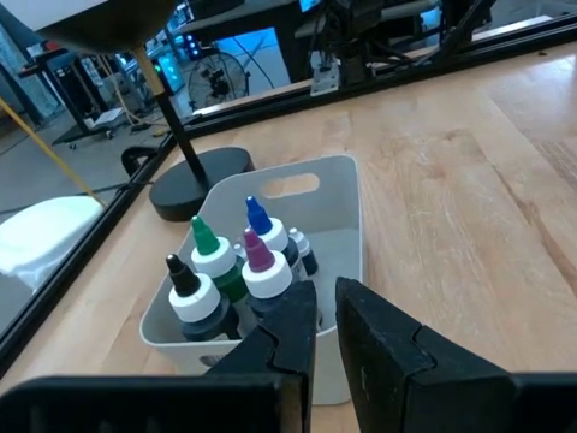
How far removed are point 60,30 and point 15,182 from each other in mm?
4509

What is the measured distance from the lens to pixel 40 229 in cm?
124.7

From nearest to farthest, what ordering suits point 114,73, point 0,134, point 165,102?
1. point 165,102
2. point 114,73
3. point 0,134

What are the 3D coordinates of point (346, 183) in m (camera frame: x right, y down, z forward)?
(0.054, -0.030, 0.361)

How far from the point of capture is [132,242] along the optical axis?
0.506 meters

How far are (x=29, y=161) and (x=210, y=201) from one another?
200.33 inches

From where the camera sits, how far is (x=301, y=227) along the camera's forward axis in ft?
1.312

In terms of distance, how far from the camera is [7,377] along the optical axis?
1.199 ft

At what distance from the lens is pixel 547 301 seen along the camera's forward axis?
267mm

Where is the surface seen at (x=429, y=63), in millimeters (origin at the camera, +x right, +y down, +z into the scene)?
(239, -260, 662)

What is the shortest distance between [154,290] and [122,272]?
2.90 inches

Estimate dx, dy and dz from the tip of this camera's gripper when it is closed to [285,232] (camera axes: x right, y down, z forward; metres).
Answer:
(-0.011, -0.009, 0.151)

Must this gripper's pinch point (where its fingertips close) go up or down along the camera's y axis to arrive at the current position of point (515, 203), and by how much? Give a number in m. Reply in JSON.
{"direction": "up", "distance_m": 0.032}

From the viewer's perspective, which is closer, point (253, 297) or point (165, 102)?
point (253, 297)

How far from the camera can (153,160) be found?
69.1cm

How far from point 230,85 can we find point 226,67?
189 millimetres

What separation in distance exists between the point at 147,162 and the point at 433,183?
49.1cm

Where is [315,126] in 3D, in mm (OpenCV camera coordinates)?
(44, -146, 639)

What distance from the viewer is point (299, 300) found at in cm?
8.8

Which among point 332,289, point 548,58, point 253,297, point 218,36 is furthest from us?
point 218,36

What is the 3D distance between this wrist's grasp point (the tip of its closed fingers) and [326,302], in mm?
221

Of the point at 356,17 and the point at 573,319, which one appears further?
the point at 356,17

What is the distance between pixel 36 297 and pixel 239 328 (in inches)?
12.28

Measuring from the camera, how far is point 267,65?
3330 mm

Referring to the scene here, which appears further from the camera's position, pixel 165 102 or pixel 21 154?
pixel 21 154

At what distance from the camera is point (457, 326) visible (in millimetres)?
272

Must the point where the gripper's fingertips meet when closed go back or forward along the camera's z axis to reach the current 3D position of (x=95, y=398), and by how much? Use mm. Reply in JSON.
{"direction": "back", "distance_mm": 75}
